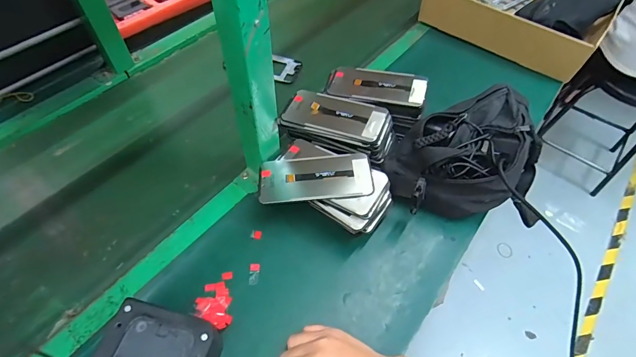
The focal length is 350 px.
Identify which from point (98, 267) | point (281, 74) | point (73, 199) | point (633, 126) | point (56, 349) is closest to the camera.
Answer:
point (56, 349)

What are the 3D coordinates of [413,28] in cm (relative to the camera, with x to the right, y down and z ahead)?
(23.1, -36.1, 84.3)

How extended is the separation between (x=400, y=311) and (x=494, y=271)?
102.0 centimetres

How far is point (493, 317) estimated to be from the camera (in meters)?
1.23

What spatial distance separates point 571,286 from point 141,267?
1410 mm

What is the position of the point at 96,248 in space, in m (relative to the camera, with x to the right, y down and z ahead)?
(-0.319, 0.101, 0.503)

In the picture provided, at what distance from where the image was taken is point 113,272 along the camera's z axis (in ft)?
1.58

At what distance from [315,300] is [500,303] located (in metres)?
1.07

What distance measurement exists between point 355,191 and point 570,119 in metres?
1.66

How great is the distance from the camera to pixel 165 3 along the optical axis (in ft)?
2.54

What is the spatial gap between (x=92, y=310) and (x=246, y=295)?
19.4 centimetres

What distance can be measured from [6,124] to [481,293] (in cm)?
141.7

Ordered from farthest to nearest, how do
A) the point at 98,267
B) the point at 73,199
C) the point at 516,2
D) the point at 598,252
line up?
1. the point at 598,252
2. the point at 516,2
3. the point at 73,199
4. the point at 98,267

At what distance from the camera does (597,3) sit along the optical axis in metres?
0.74

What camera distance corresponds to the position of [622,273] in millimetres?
1357

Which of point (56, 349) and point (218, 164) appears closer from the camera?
point (56, 349)

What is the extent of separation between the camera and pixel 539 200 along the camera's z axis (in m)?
1.57

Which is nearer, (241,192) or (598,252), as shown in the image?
(241,192)

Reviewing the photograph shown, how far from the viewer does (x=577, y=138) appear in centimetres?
169.8

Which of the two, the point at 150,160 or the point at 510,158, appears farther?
the point at 150,160

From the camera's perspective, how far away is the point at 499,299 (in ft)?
4.12

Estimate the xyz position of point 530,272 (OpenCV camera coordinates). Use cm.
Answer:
(78.7, 34.7, 129.8)

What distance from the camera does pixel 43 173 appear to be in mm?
584
